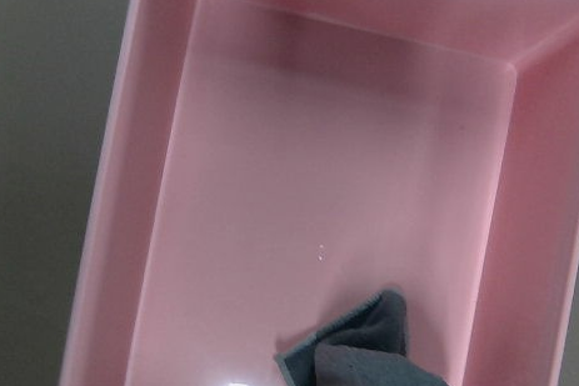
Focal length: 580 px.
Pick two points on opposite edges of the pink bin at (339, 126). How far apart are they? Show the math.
Real size: about 24.1 cm
Edges: (91, 221), (570, 305)
Size in pixels = sqrt((570 - 91)^2 + (305 - 221)^2) = 486 px
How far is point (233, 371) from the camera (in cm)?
38.1
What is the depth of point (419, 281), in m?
0.39
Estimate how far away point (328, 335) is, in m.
0.38
